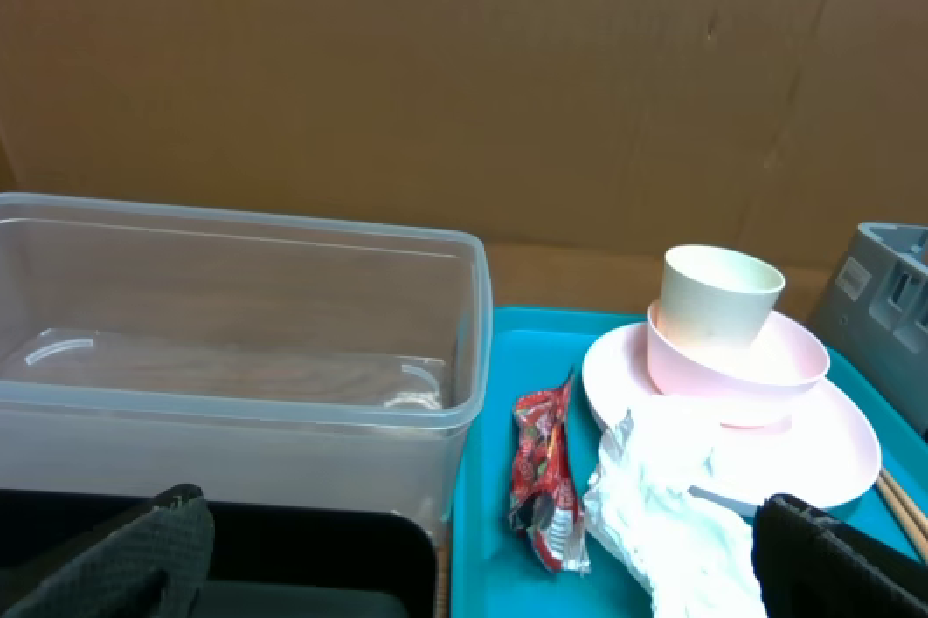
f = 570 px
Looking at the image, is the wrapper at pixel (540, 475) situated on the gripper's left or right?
right
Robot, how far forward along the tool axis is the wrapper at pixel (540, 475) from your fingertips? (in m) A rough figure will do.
0.15
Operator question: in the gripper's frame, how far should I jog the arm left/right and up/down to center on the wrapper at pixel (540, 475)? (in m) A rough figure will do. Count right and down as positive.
[0.03, 0.13]
